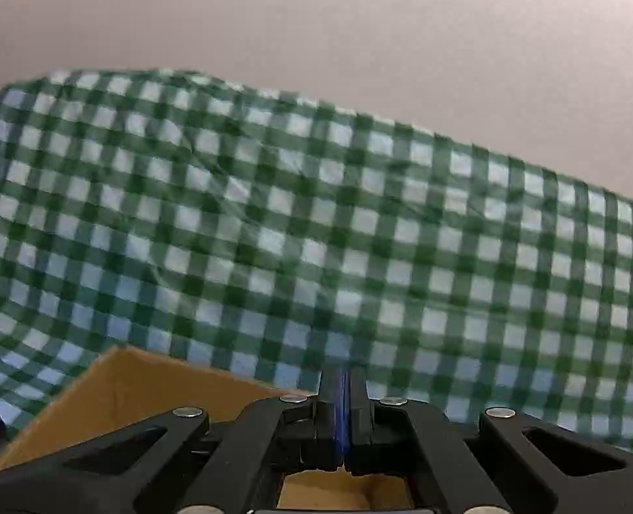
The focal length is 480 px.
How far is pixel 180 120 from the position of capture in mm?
673

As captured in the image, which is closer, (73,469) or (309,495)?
(73,469)

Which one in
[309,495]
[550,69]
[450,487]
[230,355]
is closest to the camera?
[450,487]

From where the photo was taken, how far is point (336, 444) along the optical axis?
9.1cm

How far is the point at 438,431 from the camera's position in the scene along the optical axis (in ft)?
0.270

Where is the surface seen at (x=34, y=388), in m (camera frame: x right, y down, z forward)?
(-0.352, 0.161, 0.518)

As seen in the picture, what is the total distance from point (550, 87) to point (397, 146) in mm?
369

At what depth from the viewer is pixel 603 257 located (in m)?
0.669

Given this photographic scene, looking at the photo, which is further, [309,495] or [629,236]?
[629,236]

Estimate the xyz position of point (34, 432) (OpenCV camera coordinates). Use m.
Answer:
(-0.205, 0.125, 0.293)

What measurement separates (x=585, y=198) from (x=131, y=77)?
745 millimetres

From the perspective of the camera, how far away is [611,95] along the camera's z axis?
786mm

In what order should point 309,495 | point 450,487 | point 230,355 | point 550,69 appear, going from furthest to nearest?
point 550,69, point 230,355, point 309,495, point 450,487

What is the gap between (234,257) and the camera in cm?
65.1

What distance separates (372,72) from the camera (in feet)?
2.639

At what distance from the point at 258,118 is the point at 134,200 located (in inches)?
8.35

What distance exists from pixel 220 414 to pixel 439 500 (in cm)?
39.7

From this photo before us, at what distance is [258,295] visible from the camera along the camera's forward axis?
648 millimetres

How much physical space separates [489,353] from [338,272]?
0.241 metres

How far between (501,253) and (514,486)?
642 millimetres

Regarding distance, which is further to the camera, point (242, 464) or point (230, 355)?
point (230, 355)

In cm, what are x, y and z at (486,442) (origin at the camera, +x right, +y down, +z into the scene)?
(3.1, 3.4, 8.2)

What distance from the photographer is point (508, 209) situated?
674mm
